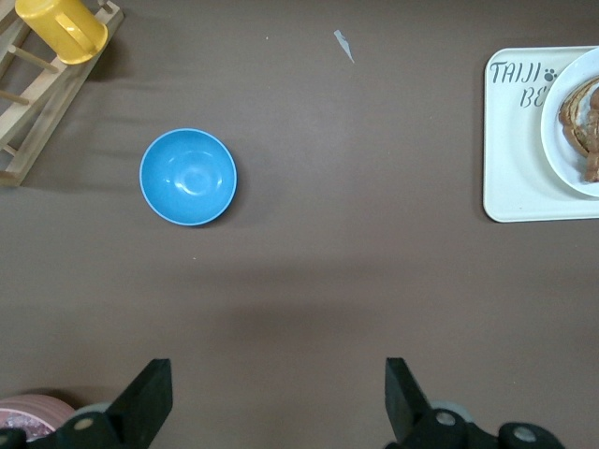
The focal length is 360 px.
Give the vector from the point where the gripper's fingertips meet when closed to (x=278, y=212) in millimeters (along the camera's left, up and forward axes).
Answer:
(28, 87, 404)

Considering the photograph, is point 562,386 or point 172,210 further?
point 562,386

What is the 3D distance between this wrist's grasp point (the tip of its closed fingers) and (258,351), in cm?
45.2

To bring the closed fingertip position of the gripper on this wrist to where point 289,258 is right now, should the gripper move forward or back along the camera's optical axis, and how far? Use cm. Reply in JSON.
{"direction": "forward", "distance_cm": 41.2}

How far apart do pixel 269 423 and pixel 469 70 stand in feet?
2.15

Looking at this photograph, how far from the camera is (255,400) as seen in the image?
0.60 metres

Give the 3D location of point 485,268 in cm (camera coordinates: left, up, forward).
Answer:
(-29.9, -6.6, 59.0)

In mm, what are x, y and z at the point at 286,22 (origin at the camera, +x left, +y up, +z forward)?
(24, 308, 539)

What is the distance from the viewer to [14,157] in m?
0.53

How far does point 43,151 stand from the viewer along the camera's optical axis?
54.6cm

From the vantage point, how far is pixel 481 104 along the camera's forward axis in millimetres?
563

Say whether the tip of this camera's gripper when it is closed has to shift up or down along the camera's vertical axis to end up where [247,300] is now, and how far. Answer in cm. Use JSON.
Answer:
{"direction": "down", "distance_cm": 5.3}

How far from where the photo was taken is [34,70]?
1.748ft

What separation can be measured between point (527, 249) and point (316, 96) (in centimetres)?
42.1

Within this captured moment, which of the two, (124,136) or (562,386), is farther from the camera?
(562,386)

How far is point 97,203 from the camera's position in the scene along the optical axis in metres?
0.56

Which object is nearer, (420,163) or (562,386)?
(420,163)

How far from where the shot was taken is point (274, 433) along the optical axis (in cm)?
60.6

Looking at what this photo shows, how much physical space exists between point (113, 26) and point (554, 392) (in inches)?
36.05

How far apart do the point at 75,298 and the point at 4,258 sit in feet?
0.41

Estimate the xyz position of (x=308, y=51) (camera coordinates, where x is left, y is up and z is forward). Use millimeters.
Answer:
(-9, 267, 545)

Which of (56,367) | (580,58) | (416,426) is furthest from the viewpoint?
(56,367)

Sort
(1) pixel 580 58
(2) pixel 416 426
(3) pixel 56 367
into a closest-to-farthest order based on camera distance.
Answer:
(2) pixel 416 426
(1) pixel 580 58
(3) pixel 56 367

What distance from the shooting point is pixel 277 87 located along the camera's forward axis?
54.8 centimetres

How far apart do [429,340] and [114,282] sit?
0.52 m

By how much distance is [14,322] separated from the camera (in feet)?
1.87

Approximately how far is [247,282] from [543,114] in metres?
0.52
